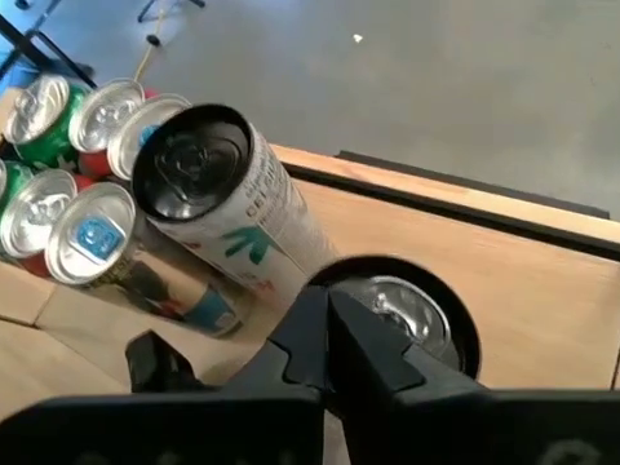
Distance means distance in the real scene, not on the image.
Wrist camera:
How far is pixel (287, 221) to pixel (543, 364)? Around 16.9 cm.
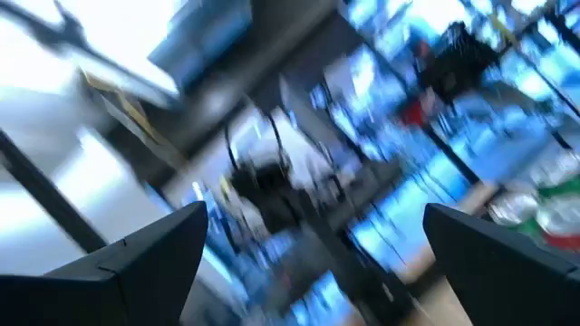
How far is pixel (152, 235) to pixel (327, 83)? Around 323.6 cm.
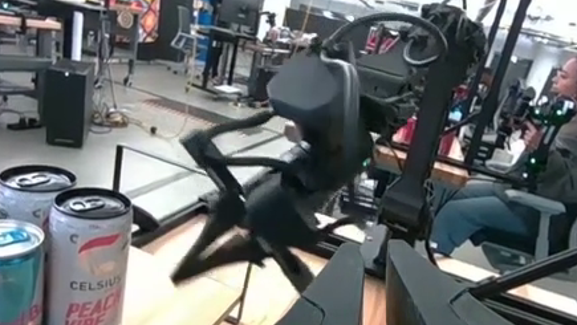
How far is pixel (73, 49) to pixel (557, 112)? Around 389.1 cm.
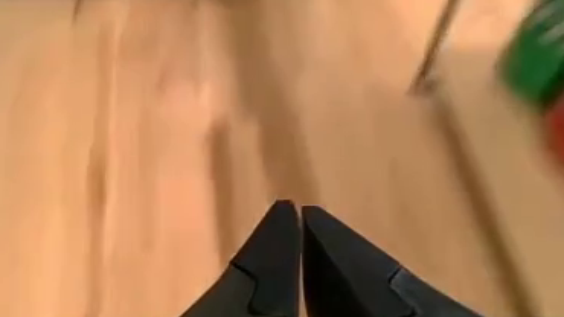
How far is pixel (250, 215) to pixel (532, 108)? Around 24.5 cm.
